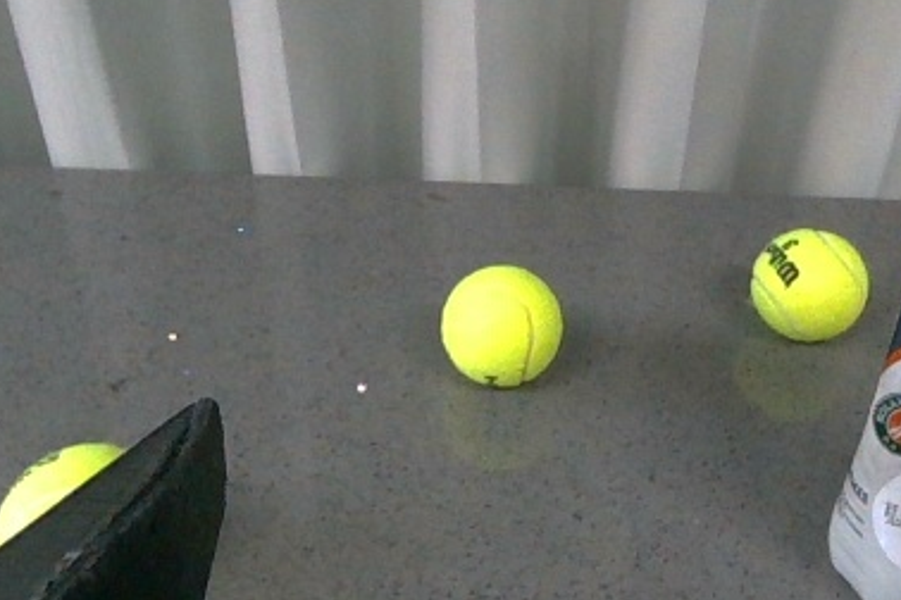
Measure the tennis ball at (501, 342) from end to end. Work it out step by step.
True size ≈ 6.6 cm
Endpoints: (501, 265), (501, 386)
Size in pixels = 386 − 265 = 121 px
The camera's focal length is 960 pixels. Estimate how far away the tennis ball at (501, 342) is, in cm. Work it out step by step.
Depth = focal length × true size / size in pixels = 960 × 6.6 / 121 = 52.4 cm
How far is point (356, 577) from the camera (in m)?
0.42
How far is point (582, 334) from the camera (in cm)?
58.4
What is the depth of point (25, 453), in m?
0.47
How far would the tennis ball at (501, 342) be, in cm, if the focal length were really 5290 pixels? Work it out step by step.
Depth = focal length × true size / size in pixels = 5290 × 6.6 / 121 = 288.5 cm
